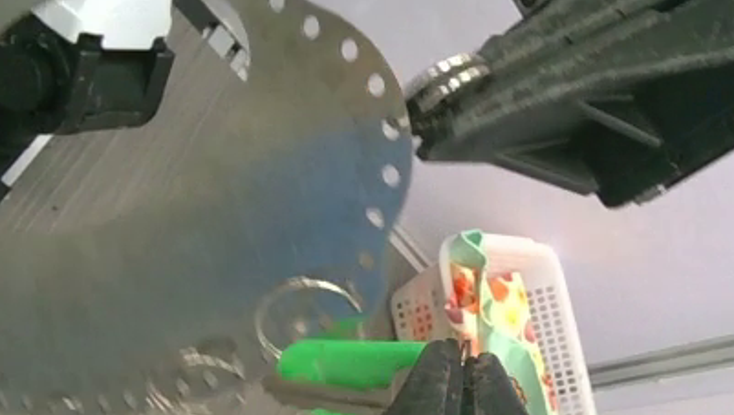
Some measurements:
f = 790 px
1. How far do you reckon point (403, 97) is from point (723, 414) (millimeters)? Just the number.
912
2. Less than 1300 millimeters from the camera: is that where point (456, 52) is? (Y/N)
Y
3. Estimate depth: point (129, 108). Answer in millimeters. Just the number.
509
